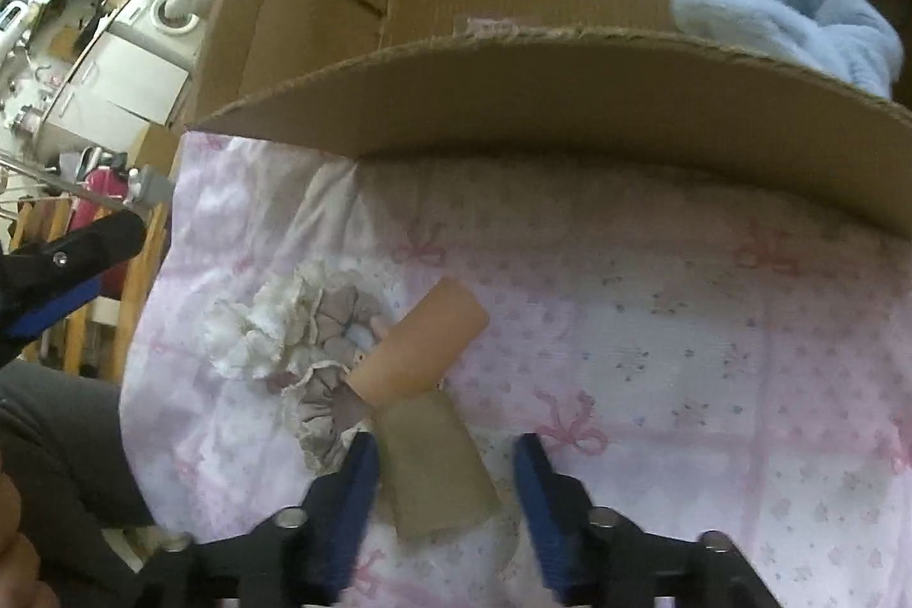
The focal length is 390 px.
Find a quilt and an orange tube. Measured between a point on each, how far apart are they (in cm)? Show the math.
Quilt: at (674, 363), depth ≈ 10.6 cm
Orange tube: at (425, 347), depth ≈ 12.7 cm
Gap in the image plane ≈ 7.7 cm
Depth gap = 12.7 - 10.6 = 2.1 cm
Straight-line distance = √(gap in the image plane² + depth gap²) = √(7.7² + 2.1²) = 8.0 cm
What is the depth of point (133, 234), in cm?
10.2
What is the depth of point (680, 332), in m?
0.107
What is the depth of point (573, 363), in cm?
12.2
